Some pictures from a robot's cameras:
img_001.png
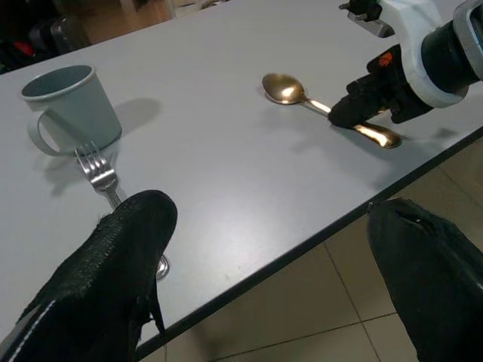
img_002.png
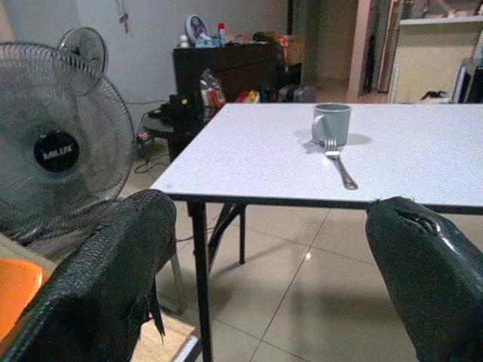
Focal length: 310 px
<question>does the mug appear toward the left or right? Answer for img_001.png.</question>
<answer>left</answer>
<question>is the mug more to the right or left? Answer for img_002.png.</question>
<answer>right</answer>
